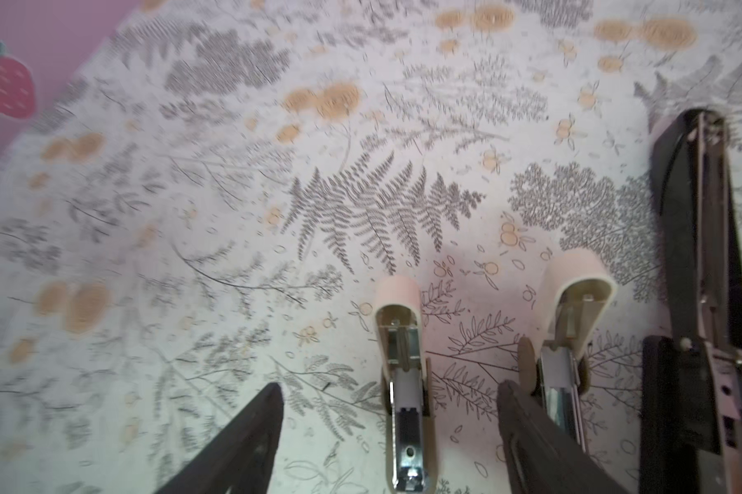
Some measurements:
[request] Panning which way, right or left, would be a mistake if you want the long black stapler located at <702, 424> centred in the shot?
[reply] left
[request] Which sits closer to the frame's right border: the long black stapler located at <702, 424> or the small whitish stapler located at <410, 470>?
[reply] the long black stapler
